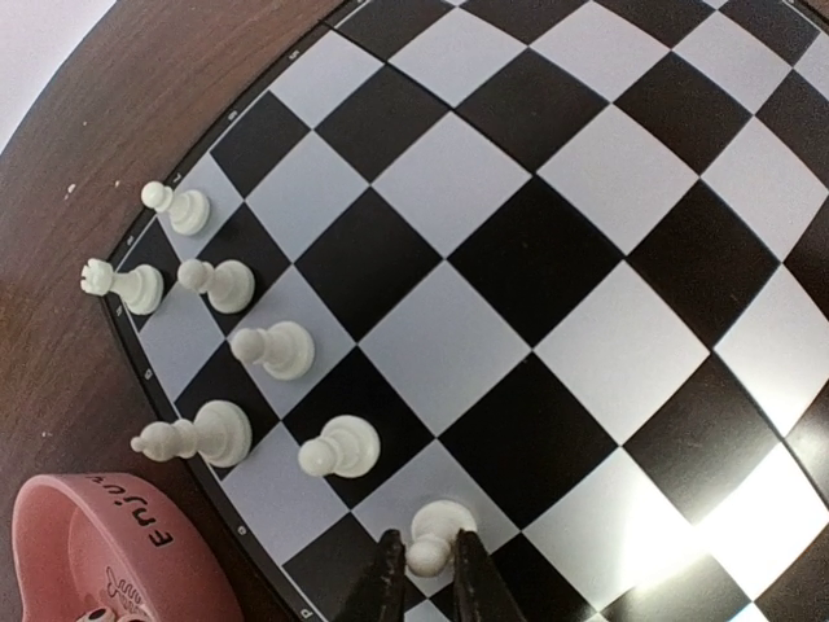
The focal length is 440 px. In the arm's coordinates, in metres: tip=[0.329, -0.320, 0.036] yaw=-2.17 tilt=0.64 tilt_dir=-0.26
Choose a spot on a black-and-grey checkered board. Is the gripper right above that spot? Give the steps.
Black-and-grey checkered board: at (539, 219)
Spot straight below the gripper: (431, 549)
Error right in the image ≈ 0.027 m
Error up in the image ≈ 0.080 m
Image right, in the arm's axes = (cos(yaw), sin(yaw)) = (cos(-2.17), sin(-2.17)) = (-0.564, -0.826)
Image up, in the arm's axes = (-sin(yaw), cos(yaw)) = (0.826, -0.564)
Move = error right × image right + error up × image up = 0.027 × (-0.564, -0.826) + 0.080 × (0.826, -0.564) = (0.051, -0.067) m
Goal = tip + move = (0.329, -0.320) + (0.051, -0.067) = (0.380, -0.387) m
Distance to move = √(0.051² + (-0.067)²) = 0.084 m
Lined up (within 0.02 m)? 0.084 ≥ 0.02, so no
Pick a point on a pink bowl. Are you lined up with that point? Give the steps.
Pink bowl: at (143, 553)
Spot straight below the gripper: (431, 549)
Error right in the image ≈ -0.095 m
Error up in the image ≈ -0.019 m
Image right, in the arm's axes = (cos(yaw), sin(yaw)) = (cos(-2.17), sin(-2.17)) = (-0.564, -0.826)
Image up, in the arm's axes = (-sin(yaw), cos(yaw)) = (0.826, -0.564)
Move = error right × image right + error up × image up = -0.095 × (-0.564, -0.826) + (-0.019) × (0.826, -0.564) = (0.038, 0.089) m
Goal = tip + move = (0.329, -0.320) + (0.038, 0.089) = (0.367, -0.231) m
Distance to move = √(0.038² + 0.089²) = 0.097 m
Lined up (within 0.02 m)? 0.097 ≥ 0.02, so no
